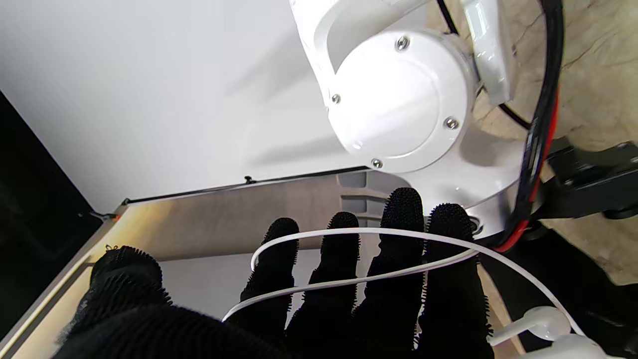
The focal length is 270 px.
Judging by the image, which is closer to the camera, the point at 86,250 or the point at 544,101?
the point at 544,101

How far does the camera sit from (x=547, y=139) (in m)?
0.128

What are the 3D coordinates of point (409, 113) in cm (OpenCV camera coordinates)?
(5.0, -3.8, 13.9)

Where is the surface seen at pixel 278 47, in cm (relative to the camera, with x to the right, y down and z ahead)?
(-16.1, -69.9, 134.6)

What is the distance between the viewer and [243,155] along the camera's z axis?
1.698m

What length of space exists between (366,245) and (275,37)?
1.099m

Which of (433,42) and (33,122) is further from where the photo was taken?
(33,122)

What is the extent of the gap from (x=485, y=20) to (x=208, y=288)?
76.3 centimetres

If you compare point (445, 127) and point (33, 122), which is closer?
point (445, 127)

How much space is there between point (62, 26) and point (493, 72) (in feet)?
6.371

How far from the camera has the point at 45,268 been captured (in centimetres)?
179.1

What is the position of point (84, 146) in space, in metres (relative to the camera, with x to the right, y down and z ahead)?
(-1.475, -0.275, 1.756)

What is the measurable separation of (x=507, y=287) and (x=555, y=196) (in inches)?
2.58

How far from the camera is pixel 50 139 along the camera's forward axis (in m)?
1.751

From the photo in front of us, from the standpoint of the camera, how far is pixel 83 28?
133.1 cm

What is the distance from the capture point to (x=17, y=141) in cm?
165.8

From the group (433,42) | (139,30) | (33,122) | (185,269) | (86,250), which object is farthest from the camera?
(33,122)

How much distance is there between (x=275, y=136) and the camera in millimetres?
1616

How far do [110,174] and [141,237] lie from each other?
4.169 feet

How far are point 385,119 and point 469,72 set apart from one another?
1.70 inches

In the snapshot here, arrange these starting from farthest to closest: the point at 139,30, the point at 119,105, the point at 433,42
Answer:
the point at 119,105 > the point at 139,30 > the point at 433,42

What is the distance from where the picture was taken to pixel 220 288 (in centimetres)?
70.6

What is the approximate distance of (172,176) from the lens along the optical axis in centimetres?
182.5
